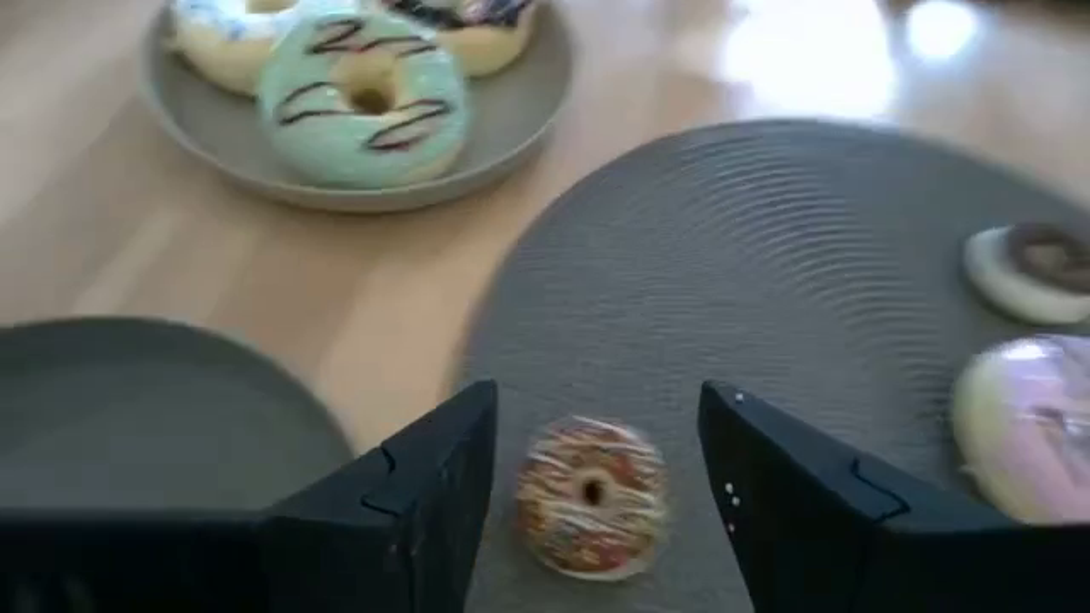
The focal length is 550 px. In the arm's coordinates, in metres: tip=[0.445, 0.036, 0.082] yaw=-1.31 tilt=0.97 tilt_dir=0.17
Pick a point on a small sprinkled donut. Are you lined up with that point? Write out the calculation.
Small sprinkled donut: pixel (590, 494)
Where the gripper would land, going straight down: (556, 505)
Error right in the image ≈ 0.010 m
Error up in the image ≈ 0.003 m
Image right, in the arm's axes = (cos(yaw), sin(yaw)) = (cos(-1.31), sin(-1.31)) = (0.258, -0.966)
Image up, in the arm's axes = (-sin(yaw), cos(yaw)) = (0.966, 0.258)
Move = error right × image right + error up × image up = 0.010 × (0.258, -0.966) + 0.003 × (0.966, 0.258) = (0.005, -0.009) m
Target = tip + move = (0.445, 0.036) + (0.005, -0.009) = (0.450, 0.027) m
Length of the move = √(0.005² + (-0.009)²) = 0.010 m
Lined up (within 0.02 m)? 0.010 < 0.02, so yes
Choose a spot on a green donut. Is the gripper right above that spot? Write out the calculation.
Green donut: pixel (368, 111)
Where the gripper would land, going straight down: (556, 505)
Error right in the image ≈ -0.081 m
Error up in the image ≈ 0.151 m
Image right, in the arm's axes = (cos(yaw), sin(yaw)) = (cos(-1.31), sin(-1.31)) = (0.258, -0.966)
Image up, in the arm's axes = (-sin(yaw), cos(yaw)) = (0.966, 0.258)
Move = error right × image right + error up × image up = -0.081 × (0.258, -0.966) + 0.151 × (0.966, 0.258) = (0.125, 0.117) m
Target = tip + move = (0.445, 0.036) + (0.125, 0.117) = (0.570, 0.153) m
Length of the move = √(0.125² + 0.117²) = 0.171 m
Lined up (within 0.02 m)? 0.171 ≥ 0.02, so no
